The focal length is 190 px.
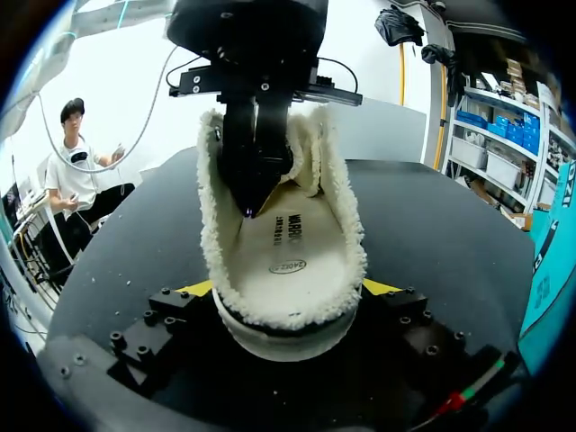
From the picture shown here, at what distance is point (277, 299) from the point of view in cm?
6.6

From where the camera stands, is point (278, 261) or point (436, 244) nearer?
point (278, 261)

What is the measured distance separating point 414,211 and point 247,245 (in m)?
0.20

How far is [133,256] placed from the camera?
4.96 inches

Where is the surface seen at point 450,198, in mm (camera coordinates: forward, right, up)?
(234, 268, 27)

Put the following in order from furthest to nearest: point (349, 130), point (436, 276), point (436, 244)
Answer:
point (349, 130) → point (436, 244) → point (436, 276)

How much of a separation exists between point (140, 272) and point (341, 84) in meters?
1.69

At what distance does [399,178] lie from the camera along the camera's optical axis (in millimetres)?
294

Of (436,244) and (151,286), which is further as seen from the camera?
(436,244)

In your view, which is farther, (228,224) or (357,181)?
(357,181)

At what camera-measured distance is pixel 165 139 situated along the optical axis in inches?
47.19

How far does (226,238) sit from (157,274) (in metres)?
0.08

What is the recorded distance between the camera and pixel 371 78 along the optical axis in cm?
120.3

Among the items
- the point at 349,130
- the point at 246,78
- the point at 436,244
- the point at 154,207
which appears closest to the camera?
the point at 246,78

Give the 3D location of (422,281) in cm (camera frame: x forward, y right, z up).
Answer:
(11.0, 9.8, -5.0)

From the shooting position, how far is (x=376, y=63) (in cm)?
111.2

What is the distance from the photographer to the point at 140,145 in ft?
3.77

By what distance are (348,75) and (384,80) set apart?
1.110 ft

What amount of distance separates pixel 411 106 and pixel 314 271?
229.0cm

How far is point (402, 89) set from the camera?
106.8cm

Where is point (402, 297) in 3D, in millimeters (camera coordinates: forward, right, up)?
(67, 49, -36)

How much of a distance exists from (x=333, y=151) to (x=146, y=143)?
1.73 metres

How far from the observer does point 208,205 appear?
89 mm
